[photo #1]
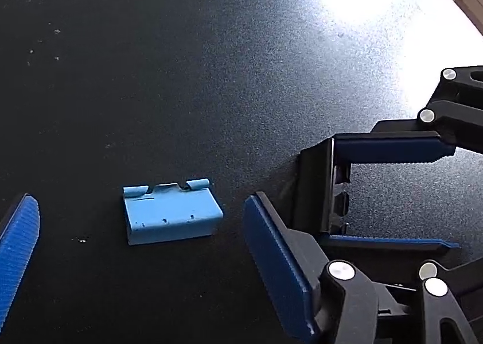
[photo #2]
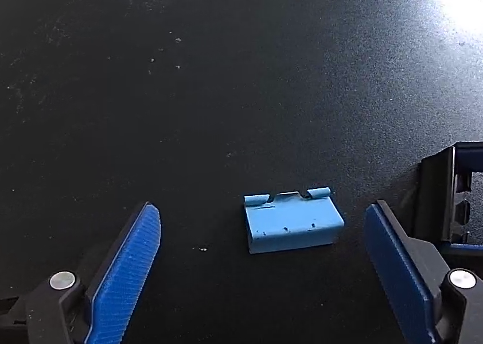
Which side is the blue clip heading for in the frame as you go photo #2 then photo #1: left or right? Left
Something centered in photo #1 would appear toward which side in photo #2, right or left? Right
